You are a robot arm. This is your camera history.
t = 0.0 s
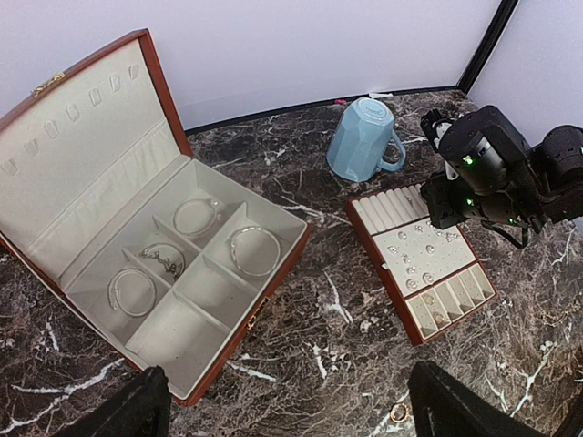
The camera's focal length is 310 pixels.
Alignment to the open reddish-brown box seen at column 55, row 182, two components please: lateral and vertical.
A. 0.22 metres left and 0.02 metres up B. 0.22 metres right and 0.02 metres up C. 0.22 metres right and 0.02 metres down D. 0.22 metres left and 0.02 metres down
A
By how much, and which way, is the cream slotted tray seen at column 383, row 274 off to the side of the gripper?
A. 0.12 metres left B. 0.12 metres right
B
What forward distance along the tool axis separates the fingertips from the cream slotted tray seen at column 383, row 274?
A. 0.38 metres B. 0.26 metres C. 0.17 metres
B
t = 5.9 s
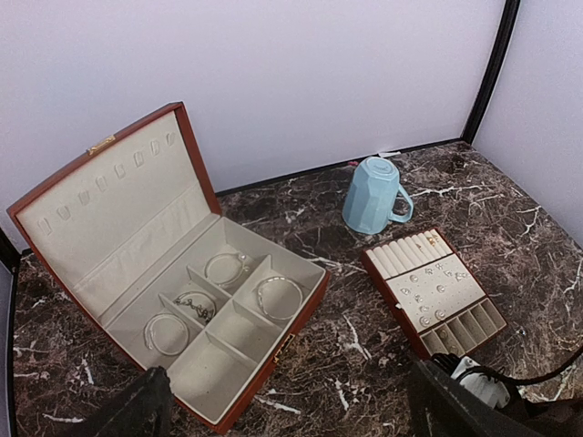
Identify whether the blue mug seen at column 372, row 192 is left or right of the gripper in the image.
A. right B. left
A
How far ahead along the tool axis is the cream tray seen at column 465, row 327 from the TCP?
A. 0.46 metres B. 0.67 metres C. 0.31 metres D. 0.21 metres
D
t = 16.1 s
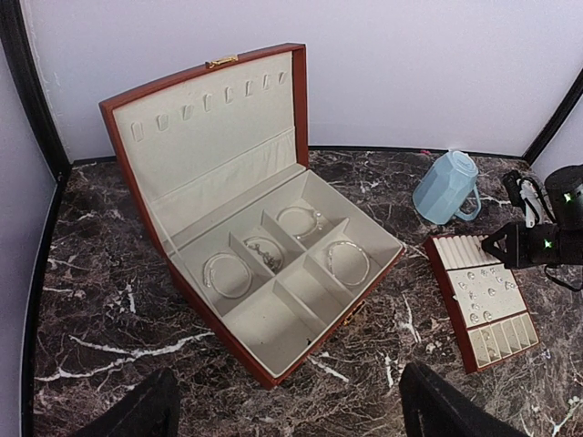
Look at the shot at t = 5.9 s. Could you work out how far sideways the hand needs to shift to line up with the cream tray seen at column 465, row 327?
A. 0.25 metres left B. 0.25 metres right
B
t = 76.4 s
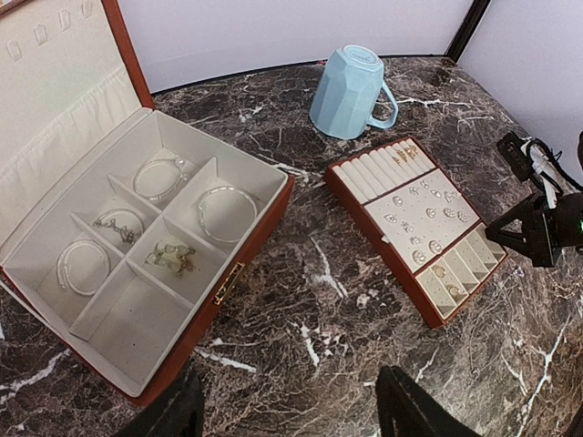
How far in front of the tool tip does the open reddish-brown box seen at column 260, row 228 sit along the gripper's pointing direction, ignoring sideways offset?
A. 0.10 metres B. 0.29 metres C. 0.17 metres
C
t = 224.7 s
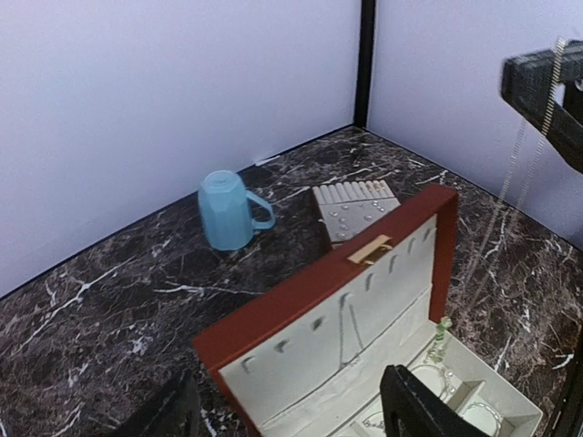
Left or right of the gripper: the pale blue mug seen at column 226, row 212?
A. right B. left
B
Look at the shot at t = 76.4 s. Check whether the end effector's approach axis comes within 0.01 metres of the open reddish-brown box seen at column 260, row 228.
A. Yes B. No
B
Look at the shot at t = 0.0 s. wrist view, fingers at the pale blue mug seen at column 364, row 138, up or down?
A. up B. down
A
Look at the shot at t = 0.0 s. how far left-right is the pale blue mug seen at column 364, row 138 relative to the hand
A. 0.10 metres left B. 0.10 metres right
B
